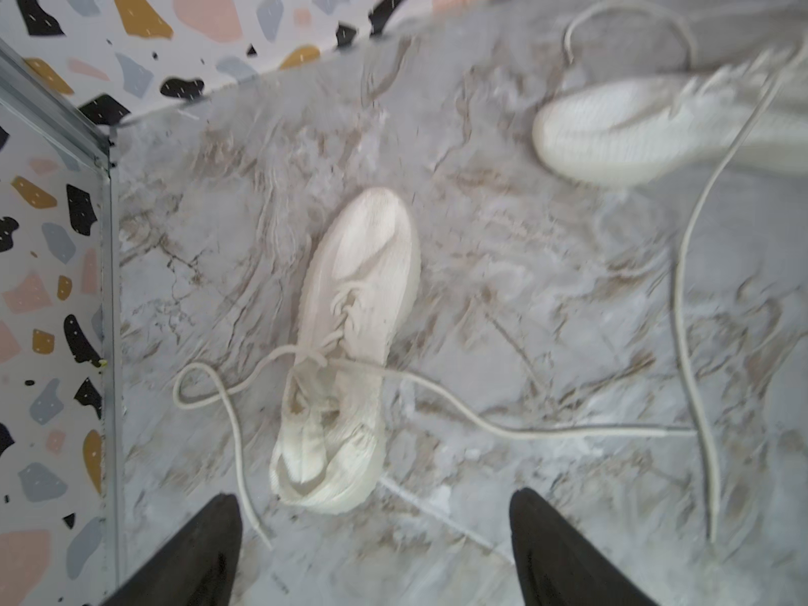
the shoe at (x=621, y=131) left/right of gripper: Right.
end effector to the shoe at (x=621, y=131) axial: 23.9 centimeters.
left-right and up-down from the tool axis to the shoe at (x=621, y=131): 19.6 centimeters to the right / 8.8 centimeters up.
